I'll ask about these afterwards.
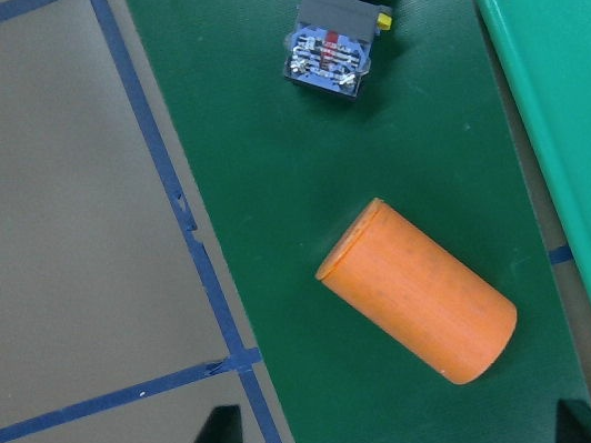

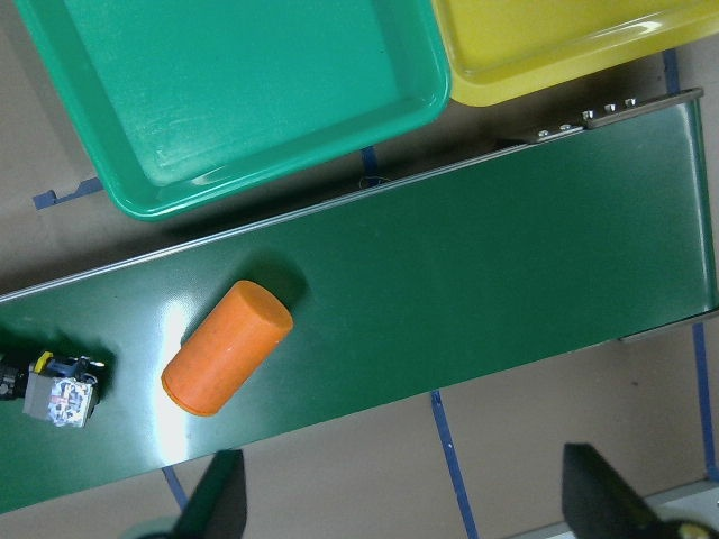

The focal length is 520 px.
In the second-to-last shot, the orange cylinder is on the right.
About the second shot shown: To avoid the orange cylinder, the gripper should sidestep right.
